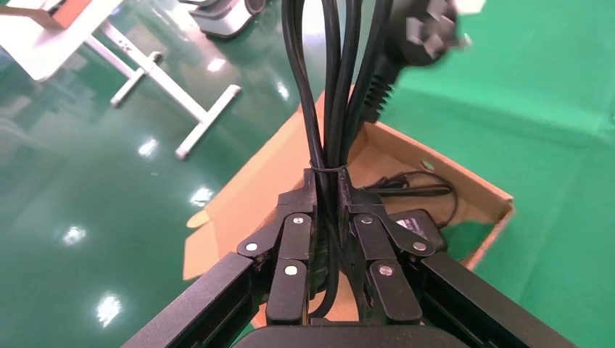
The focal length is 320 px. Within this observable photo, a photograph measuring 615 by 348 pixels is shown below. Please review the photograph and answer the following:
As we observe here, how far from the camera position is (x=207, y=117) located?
66.17 inches

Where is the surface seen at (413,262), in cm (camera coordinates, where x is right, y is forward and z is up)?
(3.5, 10.5, -2.8)

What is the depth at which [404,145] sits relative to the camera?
0.345 metres

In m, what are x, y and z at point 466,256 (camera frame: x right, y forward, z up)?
(0.156, 0.309, -0.077)

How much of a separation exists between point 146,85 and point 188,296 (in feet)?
7.788

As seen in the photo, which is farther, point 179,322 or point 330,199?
point 330,199

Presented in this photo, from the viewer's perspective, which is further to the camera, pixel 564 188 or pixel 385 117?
pixel 385 117

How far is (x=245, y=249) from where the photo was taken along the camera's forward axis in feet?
0.352

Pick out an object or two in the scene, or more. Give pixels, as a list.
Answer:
- thick black power cord [331,109]

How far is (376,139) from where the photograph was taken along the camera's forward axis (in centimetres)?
38.8

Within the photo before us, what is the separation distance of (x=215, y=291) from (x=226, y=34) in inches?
90.99

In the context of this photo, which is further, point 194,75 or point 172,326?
point 194,75

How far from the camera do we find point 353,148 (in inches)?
15.76

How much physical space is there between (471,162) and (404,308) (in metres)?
0.314

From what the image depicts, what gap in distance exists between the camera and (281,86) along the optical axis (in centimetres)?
168.8

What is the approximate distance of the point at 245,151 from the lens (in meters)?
1.534

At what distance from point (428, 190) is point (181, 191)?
1.421m

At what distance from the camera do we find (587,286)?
0.269 metres
